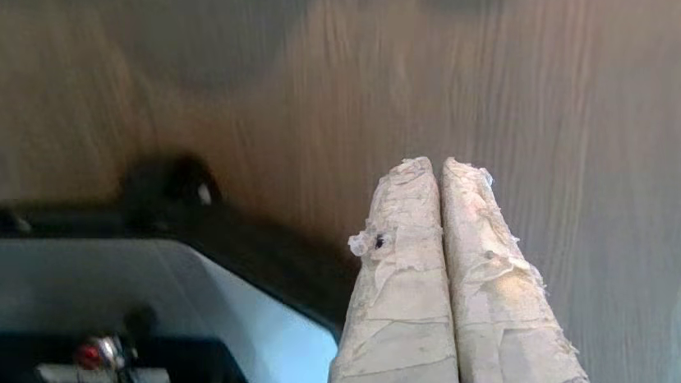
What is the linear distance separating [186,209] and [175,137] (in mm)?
211

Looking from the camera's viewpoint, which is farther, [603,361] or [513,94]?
[603,361]

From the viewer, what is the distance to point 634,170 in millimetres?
591

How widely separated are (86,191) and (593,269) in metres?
0.679

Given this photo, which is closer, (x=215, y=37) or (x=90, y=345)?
(x=90, y=345)

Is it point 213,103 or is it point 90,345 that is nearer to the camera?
point 90,345

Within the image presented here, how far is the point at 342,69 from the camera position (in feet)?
1.999

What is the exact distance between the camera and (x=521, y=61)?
1.861ft

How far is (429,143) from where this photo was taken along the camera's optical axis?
623 millimetres

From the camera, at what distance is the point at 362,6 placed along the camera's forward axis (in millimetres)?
577

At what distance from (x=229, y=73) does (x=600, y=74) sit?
16.51 inches

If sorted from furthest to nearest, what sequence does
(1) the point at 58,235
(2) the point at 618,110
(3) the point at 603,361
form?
(3) the point at 603,361
(2) the point at 618,110
(1) the point at 58,235

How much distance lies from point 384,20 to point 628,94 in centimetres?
28.2

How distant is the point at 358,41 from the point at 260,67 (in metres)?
0.119

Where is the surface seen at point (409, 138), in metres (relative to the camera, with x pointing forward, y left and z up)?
(0.625, -0.083, 0.063)

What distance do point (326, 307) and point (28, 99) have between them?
0.490 metres

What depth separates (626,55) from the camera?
0.545 meters

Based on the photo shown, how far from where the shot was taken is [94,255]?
1.509 ft

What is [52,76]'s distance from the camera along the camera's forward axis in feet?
2.251

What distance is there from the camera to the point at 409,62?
0.591 metres

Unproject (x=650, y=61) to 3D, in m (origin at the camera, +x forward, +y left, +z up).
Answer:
(0.542, -0.332, 0.140)

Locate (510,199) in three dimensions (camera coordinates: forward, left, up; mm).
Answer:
(634, -208, -9)

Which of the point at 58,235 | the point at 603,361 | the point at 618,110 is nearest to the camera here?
the point at 58,235
